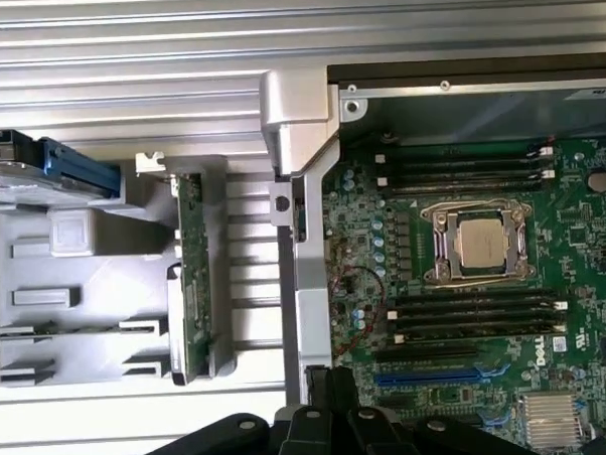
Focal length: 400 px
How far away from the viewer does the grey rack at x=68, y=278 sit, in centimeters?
36.5 centimeters
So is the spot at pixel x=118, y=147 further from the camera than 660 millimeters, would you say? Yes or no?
no
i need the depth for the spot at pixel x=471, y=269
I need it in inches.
13.9 inches
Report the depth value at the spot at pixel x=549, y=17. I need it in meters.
0.392 meters
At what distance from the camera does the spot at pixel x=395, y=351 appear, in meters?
0.351 meters
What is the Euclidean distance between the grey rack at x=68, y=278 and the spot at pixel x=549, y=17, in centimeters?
52.9 centimeters
